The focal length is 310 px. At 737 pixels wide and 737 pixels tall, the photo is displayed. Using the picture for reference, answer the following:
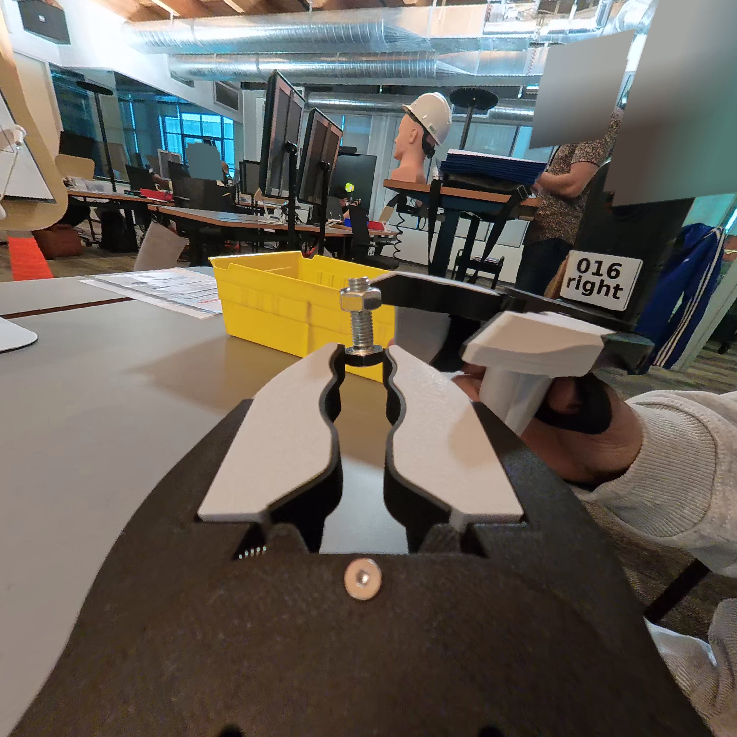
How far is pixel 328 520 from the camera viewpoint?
0.203 m

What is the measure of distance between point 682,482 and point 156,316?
600 mm

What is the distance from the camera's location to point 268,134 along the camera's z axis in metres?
0.930

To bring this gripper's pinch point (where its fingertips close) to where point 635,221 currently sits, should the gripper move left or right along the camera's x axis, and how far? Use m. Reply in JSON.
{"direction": "right", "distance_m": 0.142}

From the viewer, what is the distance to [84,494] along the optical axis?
7.59 inches

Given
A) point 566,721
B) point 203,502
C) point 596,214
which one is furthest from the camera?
point 596,214

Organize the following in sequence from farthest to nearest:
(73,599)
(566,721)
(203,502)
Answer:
1. (73,599)
2. (203,502)
3. (566,721)

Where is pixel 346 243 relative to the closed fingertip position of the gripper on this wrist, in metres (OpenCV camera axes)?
(-0.284, -1.630, 3.925)

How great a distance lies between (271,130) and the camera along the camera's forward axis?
0.929m

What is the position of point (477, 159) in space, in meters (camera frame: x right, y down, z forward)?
(0.492, -0.947, 1.399)

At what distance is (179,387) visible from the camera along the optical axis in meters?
0.309

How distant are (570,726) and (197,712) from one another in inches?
1.78

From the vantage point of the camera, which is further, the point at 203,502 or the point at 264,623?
the point at 203,502

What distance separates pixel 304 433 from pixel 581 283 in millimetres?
201

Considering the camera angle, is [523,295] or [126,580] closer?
[126,580]

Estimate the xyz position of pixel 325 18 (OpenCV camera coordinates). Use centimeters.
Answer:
(-52.9, -432.3, 382.0)

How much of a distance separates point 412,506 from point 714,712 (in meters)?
0.288

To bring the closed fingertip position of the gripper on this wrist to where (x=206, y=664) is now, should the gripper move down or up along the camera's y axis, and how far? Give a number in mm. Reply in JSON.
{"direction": "down", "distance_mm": 49}

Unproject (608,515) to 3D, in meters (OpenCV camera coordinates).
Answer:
(0.921, 0.563, 1.186)

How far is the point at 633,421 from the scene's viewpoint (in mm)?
185

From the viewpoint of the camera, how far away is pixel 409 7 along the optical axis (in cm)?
353.0

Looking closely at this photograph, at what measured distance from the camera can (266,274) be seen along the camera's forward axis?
36.2cm

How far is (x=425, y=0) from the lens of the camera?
3.723 meters

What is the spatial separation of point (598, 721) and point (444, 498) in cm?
3.5

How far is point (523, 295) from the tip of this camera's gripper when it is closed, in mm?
102

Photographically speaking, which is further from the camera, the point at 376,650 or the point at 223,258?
the point at 223,258

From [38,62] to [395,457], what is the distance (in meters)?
8.733
